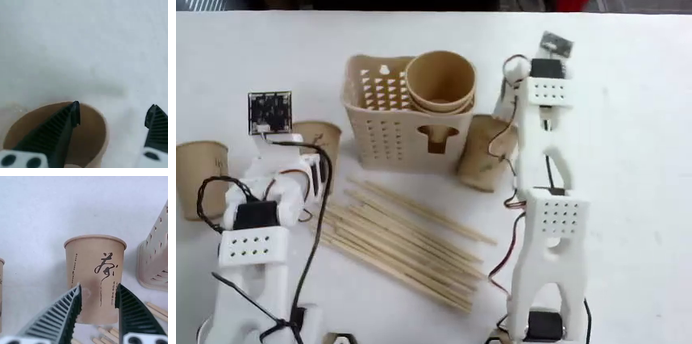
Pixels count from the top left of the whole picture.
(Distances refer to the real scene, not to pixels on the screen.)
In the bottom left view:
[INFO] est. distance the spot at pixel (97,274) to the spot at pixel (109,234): 0.12 m
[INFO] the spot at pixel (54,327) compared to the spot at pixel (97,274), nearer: The spot at pixel (54,327)
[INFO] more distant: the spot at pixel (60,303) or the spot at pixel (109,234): The spot at pixel (109,234)
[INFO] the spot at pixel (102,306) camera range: 0.14 m
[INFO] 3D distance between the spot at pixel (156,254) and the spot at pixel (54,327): 0.11 m
